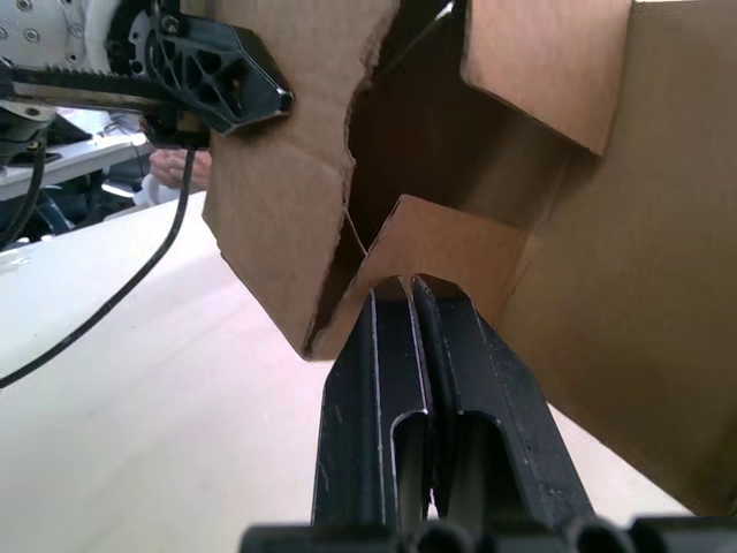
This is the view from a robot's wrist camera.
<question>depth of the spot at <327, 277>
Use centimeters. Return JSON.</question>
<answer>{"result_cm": 9.9}</answer>
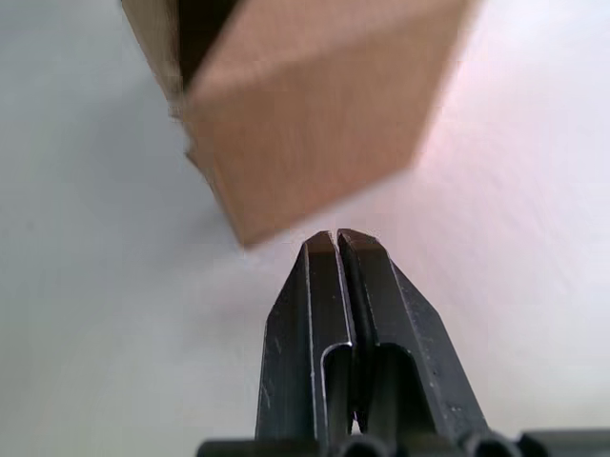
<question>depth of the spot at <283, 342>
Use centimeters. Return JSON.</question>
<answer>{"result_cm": 6.2}</answer>
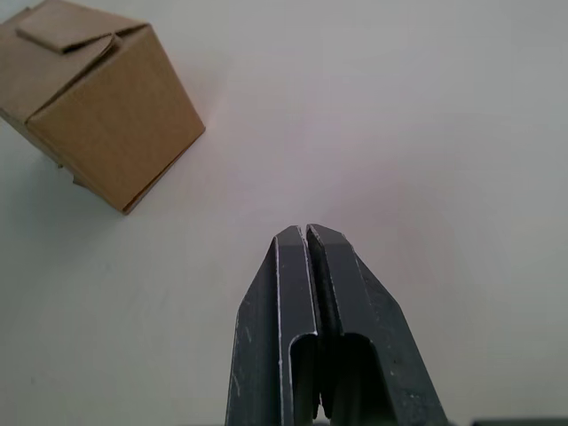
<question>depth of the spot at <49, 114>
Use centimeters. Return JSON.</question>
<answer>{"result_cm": 14.0}</answer>
